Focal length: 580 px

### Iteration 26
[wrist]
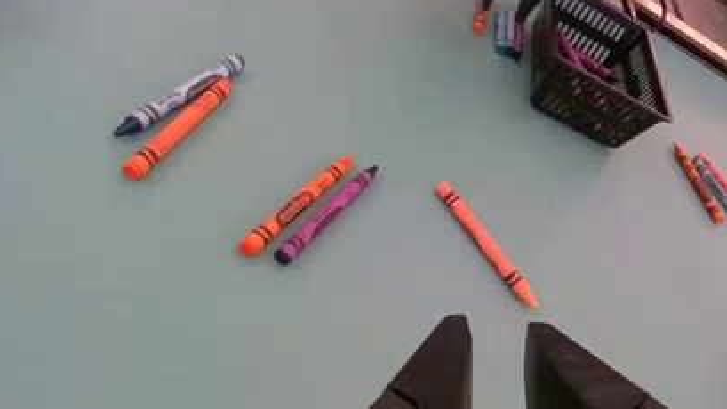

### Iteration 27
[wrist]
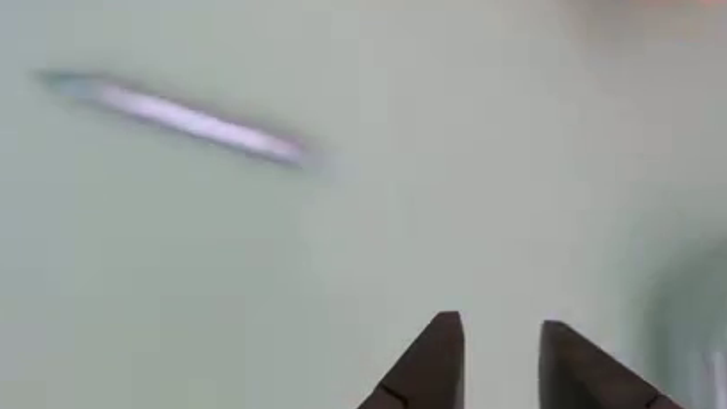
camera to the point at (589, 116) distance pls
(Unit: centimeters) 22.2
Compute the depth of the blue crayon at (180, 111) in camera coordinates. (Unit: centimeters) 20.8
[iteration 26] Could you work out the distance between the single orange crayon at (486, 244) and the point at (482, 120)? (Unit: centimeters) 12.4
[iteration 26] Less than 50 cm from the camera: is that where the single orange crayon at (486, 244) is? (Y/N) Y.
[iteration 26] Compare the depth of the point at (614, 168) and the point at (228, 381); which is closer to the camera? point at (228, 381)
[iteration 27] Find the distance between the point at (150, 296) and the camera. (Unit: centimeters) 21.0
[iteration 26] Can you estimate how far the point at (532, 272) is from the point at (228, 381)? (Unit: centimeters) 18.7
